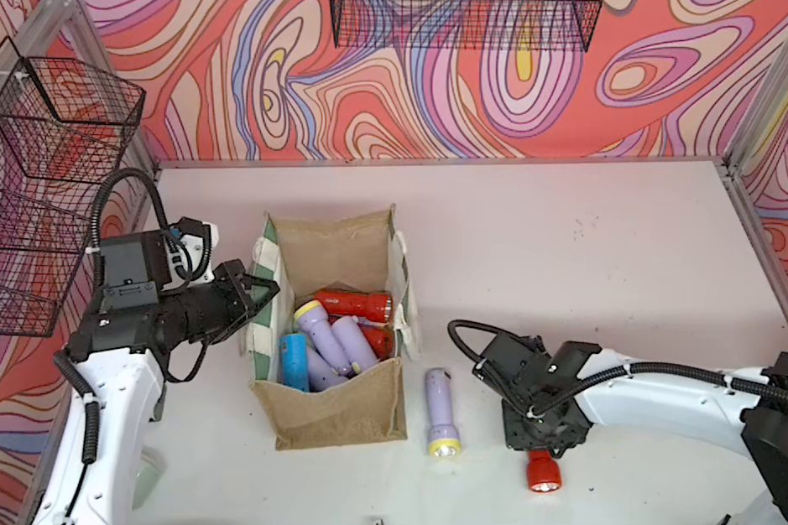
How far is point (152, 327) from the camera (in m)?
0.56
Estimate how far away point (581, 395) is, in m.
0.60
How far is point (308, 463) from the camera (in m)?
0.87
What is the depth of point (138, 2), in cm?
98.9
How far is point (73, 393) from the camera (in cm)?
50.6
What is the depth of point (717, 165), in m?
1.24
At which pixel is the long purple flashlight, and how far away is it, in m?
(344, 337), 0.886 m
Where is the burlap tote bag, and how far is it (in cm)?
(330, 350), 89.7 cm
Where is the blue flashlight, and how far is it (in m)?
(294, 356), 0.856 m
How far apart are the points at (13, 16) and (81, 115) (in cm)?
18.8
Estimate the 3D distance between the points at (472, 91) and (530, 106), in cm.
11.8
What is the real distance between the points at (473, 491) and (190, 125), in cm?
83.3
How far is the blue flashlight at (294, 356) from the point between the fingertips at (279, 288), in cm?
11.8
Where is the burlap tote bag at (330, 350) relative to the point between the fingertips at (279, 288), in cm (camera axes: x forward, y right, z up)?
10.2, 5.1, -10.1
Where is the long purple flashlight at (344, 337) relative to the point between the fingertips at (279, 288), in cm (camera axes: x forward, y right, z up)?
9.2, 7.3, -8.0
